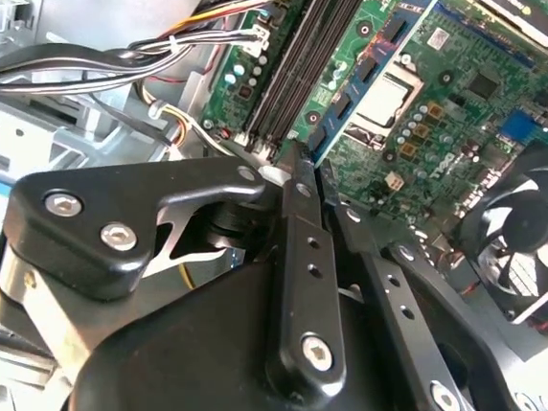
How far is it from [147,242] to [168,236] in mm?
21

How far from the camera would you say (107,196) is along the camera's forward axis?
8.2 centimetres

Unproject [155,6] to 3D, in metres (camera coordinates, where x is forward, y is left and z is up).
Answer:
(0.276, 0.088, 0.148)

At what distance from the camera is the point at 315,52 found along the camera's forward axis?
27.1 cm

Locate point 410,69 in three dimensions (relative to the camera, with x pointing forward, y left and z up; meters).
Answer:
(0.279, -0.102, 0.102)

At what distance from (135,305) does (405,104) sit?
0.882ft

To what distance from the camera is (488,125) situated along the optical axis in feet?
1.002

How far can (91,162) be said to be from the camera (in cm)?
21.1

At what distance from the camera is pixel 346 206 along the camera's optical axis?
0.442 feet

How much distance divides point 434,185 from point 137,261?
1.030 ft

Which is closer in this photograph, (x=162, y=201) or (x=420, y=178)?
(x=162, y=201)

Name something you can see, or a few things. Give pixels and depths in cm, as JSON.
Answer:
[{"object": "round black cooling fan", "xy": [526, 226], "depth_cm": 24.0}]

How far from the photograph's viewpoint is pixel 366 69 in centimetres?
15.5

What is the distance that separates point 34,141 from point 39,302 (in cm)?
11.2

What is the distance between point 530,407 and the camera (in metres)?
0.080

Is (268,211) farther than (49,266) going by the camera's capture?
Yes

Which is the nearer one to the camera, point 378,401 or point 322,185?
point 378,401

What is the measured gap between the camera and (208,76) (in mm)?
295
